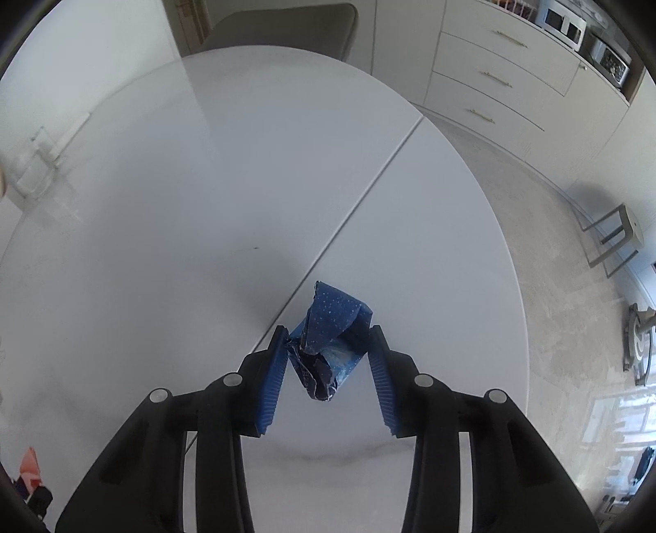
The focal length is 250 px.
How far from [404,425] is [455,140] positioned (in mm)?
1666

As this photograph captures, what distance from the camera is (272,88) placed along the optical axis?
0.819 feet

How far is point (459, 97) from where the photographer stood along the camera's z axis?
1129mm

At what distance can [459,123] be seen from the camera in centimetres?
128.8

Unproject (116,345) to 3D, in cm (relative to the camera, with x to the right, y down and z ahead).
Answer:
(-16.0, 5.7, 13.6)

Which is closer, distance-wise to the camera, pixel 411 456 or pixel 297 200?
pixel 411 456

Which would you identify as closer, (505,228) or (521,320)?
(521,320)

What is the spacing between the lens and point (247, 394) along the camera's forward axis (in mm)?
72

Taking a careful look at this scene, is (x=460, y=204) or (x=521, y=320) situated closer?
(x=521, y=320)

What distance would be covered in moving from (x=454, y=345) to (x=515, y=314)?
57mm

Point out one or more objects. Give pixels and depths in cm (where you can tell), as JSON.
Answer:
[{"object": "table", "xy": [185, 185], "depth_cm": 18.9}, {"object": "stool", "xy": [628, 223]}, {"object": "pink paper", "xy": [30, 470]}]

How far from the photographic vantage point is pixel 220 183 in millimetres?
187

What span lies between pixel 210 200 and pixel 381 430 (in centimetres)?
19.9

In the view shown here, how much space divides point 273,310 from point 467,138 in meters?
1.705

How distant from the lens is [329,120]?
0.215m

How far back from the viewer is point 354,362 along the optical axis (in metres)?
0.108

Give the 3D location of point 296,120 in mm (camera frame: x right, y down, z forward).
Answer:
(-31, -147, 216)

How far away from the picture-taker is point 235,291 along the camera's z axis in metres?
0.151
